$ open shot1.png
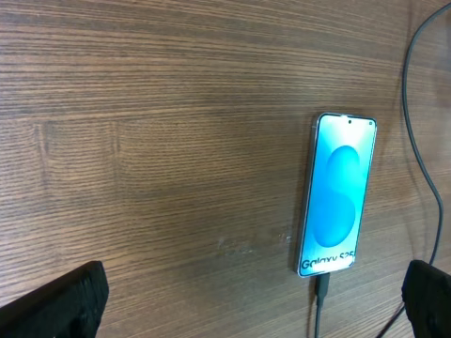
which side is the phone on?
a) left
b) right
b) right
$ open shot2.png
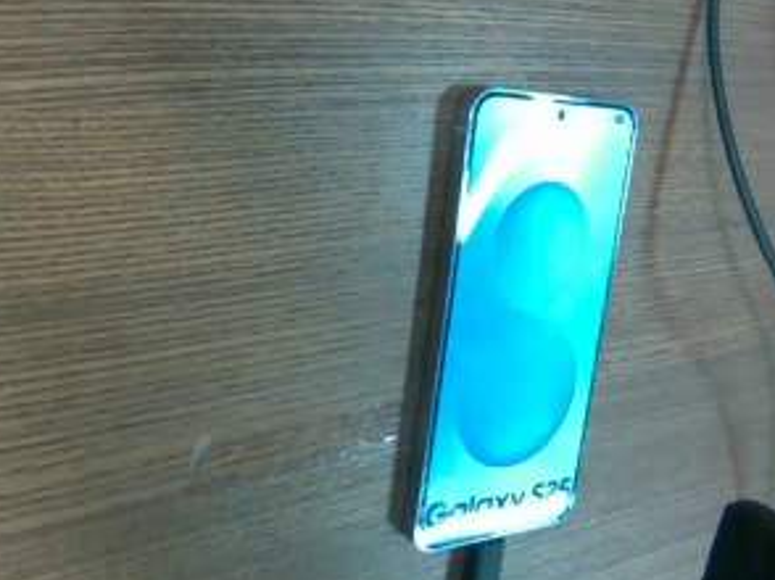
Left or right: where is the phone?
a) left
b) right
b) right
